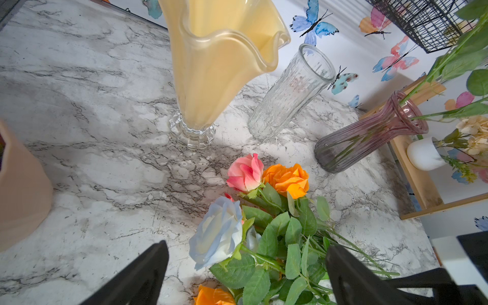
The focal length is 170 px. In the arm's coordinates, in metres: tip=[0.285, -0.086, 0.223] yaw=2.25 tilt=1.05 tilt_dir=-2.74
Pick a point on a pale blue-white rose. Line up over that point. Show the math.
Pale blue-white rose: at (217, 236)
Spot straight below the gripper: (203, 255)
Error right in the picture: about 0.012 m
Error up in the picture: about 0.016 m
Picture right, in the arm's axes = (cos(yaw), sin(yaw)) = (cos(2.25), sin(2.25)) = (-0.628, 0.778)
Picture up, in the arm's axes = (-sin(yaw), cos(yaw)) = (-0.778, -0.628)
Move = error right * picture right + error up * picture up = 0.012 * (-0.628, 0.778) + 0.016 * (-0.778, -0.628) = (-0.020, -0.001) m
Goal = tip + move = (0.285, -0.086) + (-0.020, -0.001) = (0.265, -0.087) m
Distance to move = sqrt((-0.020)^2 + (-0.001)^2) = 0.02002 m
Lined up to begin with (within 0.02 m)? 0.02002 >= 0.02, so no
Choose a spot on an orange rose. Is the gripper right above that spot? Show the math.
Orange rose: at (206, 292)
Spot straight below the gripper: (203, 255)
Error right in the picture: about 0.025 m
Error up in the picture: about -0.039 m
Picture right, in the arm's axes = (cos(yaw), sin(yaw)) = (cos(2.25), sin(2.25)) = (-0.628, 0.778)
Picture up, in the arm's axes = (-sin(yaw), cos(yaw)) = (-0.778, -0.628)
Move = error right * picture right + error up * picture up = 0.025 * (-0.628, 0.778) + (-0.039) * (-0.778, -0.628) = (0.015, 0.044) m
Goal = tip + move = (0.285, -0.086) + (0.015, 0.044) = (0.300, -0.042) m
Distance to move = sqrt(0.015^2 + 0.044^2) = 0.046 m
Lined up (within 0.02 m)? 0.046 >= 0.02, so no
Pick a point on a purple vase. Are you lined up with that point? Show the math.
Purple vase: at (343, 147)
Spot straight below the gripper: (203, 255)
Error right in the picture: about 0.313 m
Error up in the picture: about 0.214 m
Picture right, in the arm's axes = (cos(yaw), sin(yaw)) = (cos(2.25), sin(2.25)) = (-0.628, 0.778)
Picture up, in the arm's axes = (-sin(yaw), cos(yaw)) = (-0.778, -0.628)
Move = error right * picture right + error up * picture up = 0.313 * (-0.628, 0.778) + 0.214 * (-0.778, -0.628) = (-0.363, 0.109) m
Goal = tip + move = (0.285, -0.086) + (-0.363, 0.109) = (-0.078, 0.023) m
Distance to move = sqrt((-0.363)^2 + 0.109^2) = 0.379 m
Lined up (within 0.02 m)? 0.379 >= 0.02, so no
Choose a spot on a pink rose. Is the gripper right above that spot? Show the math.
Pink rose: at (246, 168)
Spot straight below the gripper: (203, 255)
Error right in the picture: about 0.057 m
Error up in the picture: about 0.109 m
Picture right, in the arm's axes = (cos(yaw), sin(yaw)) = (cos(2.25), sin(2.25)) = (-0.628, 0.778)
Picture up, in the arm's axes = (-sin(yaw), cos(yaw)) = (-0.778, -0.628)
Move = error right * picture right + error up * picture up = 0.057 * (-0.628, 0.778) + 0.109 * (-0.778, -0.628) = (-0.121, -0.024) m
Goal = tip + move = (0.285, -0.086) + (-0.121, -0.024) = (0.164, -0.110) m
Distance to move = sqrt((-0.121)^2 + (-0.024)^2) = 0.123 m
Lined up (within 0.02 m)? 0.123 >= 0.02, so no
